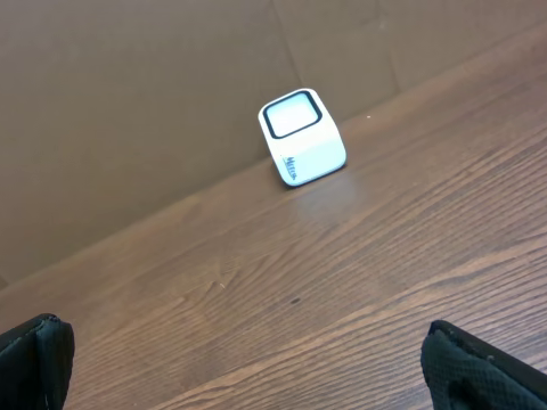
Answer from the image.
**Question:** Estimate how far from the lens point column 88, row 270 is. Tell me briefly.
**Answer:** It's 21.5 inches away.

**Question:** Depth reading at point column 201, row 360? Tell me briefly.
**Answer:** Its depth is about 12.6 inches.

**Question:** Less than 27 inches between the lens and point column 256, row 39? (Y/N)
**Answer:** Y

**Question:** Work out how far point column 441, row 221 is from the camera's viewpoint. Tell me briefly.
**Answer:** Close to 13.6 inches.

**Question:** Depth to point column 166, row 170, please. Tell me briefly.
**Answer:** It's roughly 24.2 inches from the lens.

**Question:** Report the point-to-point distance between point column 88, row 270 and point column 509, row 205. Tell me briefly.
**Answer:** Estimated: 21.3 inches.

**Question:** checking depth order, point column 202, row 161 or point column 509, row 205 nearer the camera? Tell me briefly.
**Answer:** That's point column 509, row 205.

